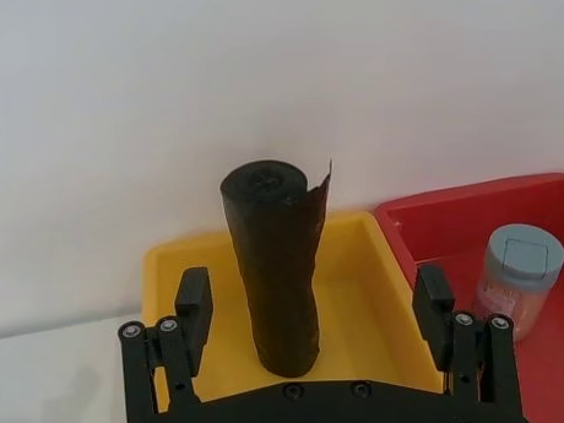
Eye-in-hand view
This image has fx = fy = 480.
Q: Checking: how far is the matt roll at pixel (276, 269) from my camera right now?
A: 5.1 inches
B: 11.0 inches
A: B
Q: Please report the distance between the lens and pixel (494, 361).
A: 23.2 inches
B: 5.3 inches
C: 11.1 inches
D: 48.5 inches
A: B
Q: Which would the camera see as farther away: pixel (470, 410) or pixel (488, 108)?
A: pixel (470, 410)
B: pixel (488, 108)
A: B
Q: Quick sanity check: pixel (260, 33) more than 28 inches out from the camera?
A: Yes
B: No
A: B
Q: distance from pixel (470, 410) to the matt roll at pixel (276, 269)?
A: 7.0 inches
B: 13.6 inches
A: A
